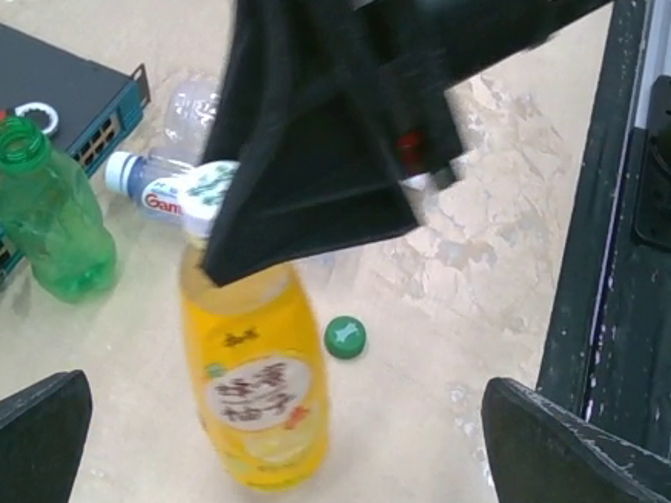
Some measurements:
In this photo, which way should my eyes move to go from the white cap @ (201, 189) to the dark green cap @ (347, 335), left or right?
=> right
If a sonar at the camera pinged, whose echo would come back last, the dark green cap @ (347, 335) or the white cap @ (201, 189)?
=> the dark green cap
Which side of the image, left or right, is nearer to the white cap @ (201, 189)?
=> left
